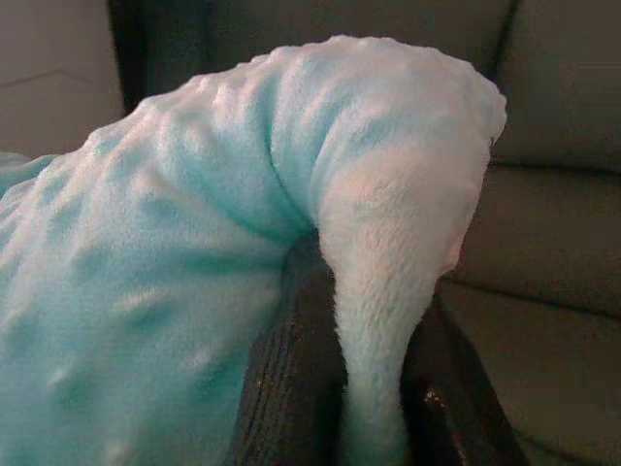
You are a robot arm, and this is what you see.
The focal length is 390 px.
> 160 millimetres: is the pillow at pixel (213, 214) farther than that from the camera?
No.
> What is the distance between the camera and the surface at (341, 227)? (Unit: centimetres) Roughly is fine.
Close to 7 centimetres.
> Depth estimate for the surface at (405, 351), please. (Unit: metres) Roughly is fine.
Maybe 0.06 metres.
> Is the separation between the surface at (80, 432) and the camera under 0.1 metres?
Yes.
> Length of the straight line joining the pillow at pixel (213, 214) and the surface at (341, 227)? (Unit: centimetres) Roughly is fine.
approx 4 centimetres
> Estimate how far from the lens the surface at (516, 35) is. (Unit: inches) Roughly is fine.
It's about 23 inches away.
